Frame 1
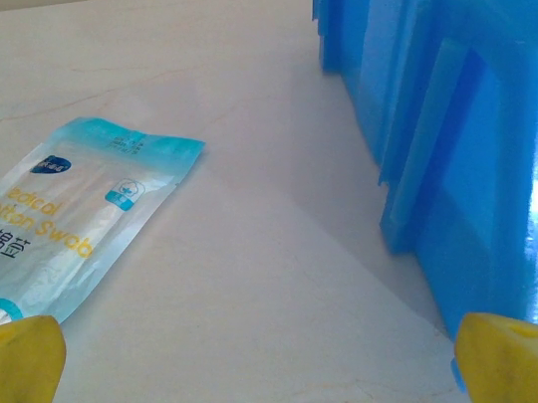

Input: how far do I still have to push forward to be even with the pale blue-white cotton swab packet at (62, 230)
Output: Approximately 8.2 centimetres.
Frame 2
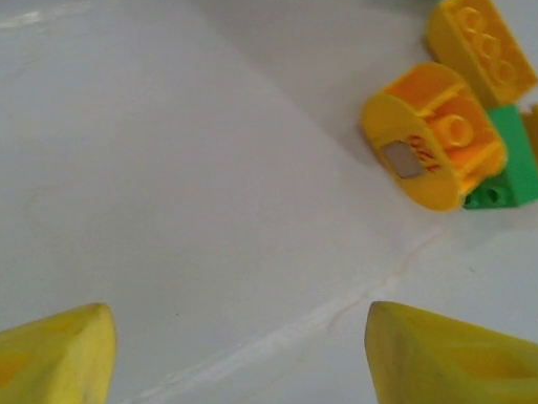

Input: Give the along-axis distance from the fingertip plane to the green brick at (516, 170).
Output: 10.5 centimetres from the fingertips.
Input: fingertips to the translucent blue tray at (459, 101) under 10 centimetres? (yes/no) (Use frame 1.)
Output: Yes
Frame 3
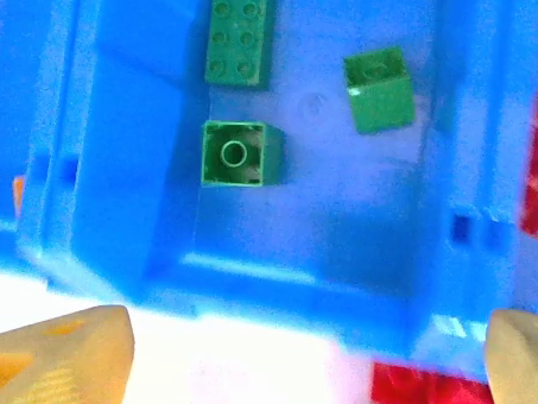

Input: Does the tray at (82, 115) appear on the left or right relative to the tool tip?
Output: Going by the photo, left.
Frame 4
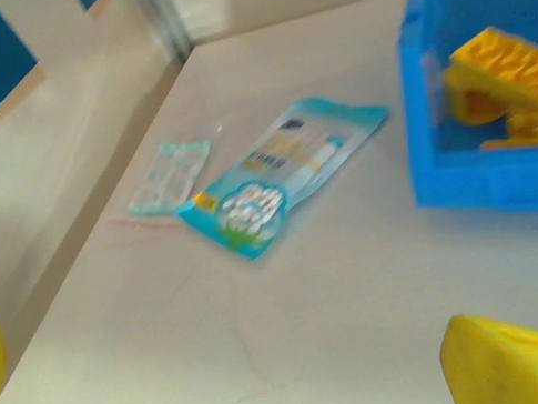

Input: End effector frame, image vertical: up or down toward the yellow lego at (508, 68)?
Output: It has to go up to point at the yellow lego at (508, 68).
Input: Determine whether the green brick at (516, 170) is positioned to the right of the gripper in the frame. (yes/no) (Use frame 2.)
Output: Yes
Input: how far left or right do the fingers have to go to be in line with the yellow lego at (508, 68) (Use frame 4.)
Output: 18.0 centimetres to the right to line up with the yellow lego at (508, 68).
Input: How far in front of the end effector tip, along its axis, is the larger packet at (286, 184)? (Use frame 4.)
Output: 23.0 centimetres from the fingertips.
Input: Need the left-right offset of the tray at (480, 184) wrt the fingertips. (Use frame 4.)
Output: Looks like 13.7 centimetres to the right.
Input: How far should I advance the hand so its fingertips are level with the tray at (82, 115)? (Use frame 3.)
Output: Around 9.2 centimetres to go.
